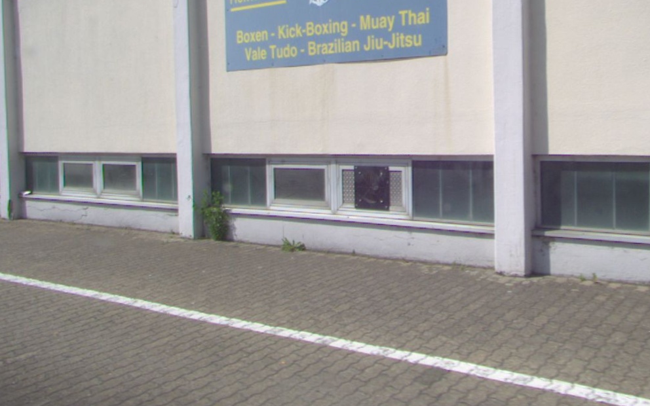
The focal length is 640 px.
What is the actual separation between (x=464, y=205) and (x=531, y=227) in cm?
72

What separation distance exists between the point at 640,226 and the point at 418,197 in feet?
7.07

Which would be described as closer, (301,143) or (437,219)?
(437,219)

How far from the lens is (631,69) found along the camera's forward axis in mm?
4837

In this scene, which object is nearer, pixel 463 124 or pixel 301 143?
pixel 463 124

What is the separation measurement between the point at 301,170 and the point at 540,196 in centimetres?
284

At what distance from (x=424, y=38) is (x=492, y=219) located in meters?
1.77

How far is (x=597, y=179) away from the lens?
16.9ft

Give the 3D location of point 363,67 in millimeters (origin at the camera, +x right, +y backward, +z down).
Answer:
(397, -6540, -1339)

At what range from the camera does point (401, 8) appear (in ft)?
20.0

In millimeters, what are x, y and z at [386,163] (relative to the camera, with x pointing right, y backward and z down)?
(635, -6514, -386)

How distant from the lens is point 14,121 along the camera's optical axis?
428 inches

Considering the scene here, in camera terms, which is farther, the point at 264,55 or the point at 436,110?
the point at 264,55

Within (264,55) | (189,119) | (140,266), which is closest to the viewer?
(140,266)

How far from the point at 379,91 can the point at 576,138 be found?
82.4 inches

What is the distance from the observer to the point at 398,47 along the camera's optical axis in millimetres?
6184

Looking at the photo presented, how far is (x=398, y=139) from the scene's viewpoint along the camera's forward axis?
635cm

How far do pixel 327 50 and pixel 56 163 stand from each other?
5.65 m

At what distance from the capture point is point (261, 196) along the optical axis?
25.3 ft

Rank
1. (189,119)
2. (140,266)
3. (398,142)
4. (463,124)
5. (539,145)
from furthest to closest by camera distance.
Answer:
(189,119) → (140,266) → (398,142) → (463,124) → (539,145)

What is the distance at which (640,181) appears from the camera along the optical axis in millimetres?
4900

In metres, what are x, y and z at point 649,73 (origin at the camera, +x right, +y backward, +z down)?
(2.57, -4.74, -0.98)

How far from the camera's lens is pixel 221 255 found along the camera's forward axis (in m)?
7.18
